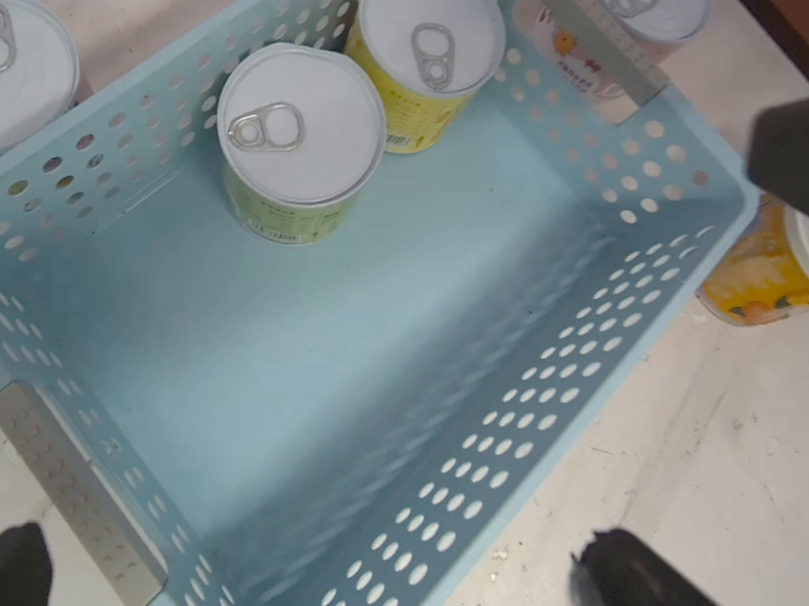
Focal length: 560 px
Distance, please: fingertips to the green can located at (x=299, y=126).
Distance is 0.182 metres.

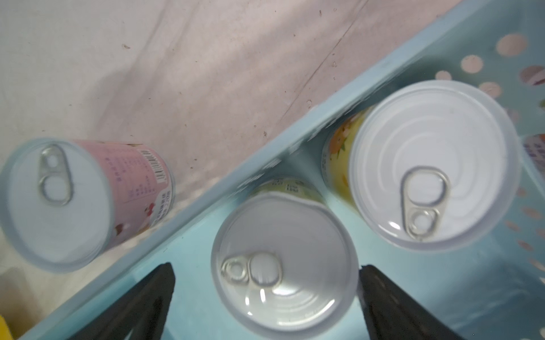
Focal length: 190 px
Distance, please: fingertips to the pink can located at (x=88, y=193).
Distance is 0.110 metres.

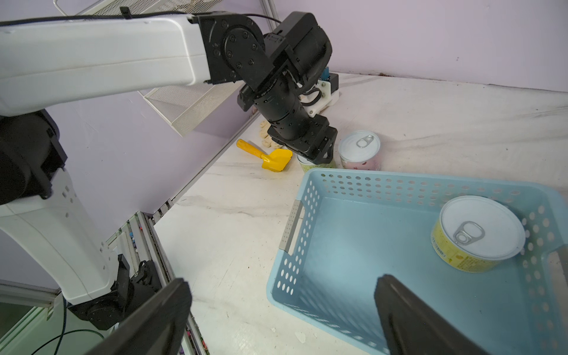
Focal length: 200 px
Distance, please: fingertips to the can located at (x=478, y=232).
Distance is 0.276 metres.

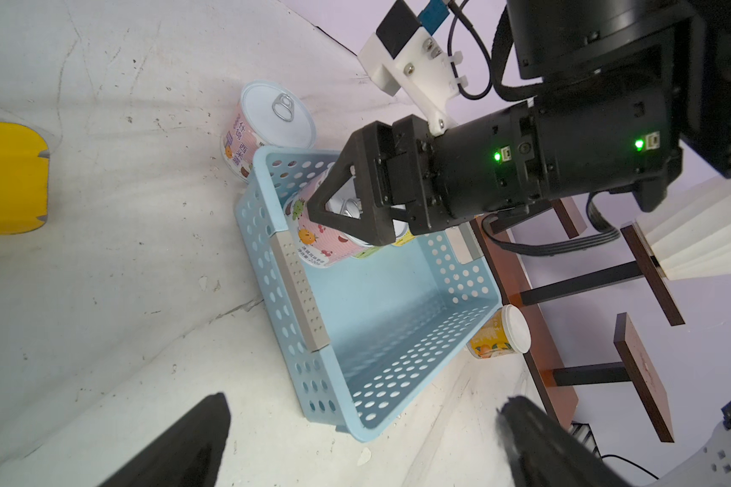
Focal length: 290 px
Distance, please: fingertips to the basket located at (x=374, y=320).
Distance is 0.243 metres.

